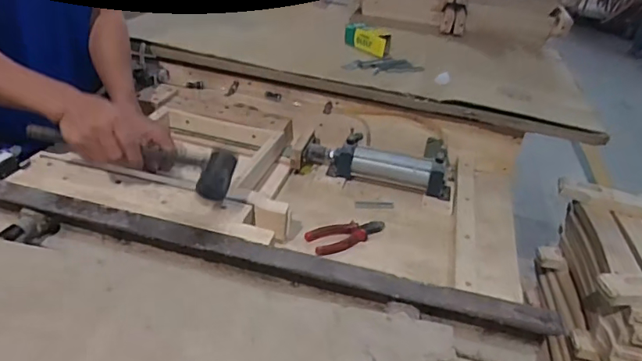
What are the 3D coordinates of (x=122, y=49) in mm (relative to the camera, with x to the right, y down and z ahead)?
(-407, -268, 1021)

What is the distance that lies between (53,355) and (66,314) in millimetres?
53

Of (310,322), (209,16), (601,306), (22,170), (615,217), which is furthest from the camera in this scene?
(209,16)

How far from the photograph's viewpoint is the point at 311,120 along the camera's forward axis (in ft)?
3.81

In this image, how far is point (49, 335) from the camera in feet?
1.65

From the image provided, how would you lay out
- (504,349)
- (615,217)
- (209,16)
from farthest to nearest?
(209,16) → (615,217) → (504,349)

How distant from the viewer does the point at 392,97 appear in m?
1.14

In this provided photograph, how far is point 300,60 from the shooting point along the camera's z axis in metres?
1.24

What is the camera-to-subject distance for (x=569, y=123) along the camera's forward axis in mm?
1021

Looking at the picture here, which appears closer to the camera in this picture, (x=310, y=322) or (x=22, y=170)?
(x=310, y=322)

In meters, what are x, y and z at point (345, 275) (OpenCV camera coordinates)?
(0.035, 0.133, 0.700)

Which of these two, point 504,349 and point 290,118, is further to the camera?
point 290,118

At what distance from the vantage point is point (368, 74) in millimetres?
1199

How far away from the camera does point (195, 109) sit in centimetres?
114.2

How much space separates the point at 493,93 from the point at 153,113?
2.457 ft

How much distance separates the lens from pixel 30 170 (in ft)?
2.77

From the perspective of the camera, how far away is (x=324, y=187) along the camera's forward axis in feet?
3.35

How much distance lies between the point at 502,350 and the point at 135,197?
601 mm

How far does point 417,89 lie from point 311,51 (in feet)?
1.03

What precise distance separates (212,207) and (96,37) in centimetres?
48.0

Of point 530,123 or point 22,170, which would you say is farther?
point 530,123

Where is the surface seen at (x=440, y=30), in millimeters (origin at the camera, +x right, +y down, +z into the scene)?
(390, -489, 1623)

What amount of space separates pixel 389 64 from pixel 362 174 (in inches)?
13.90
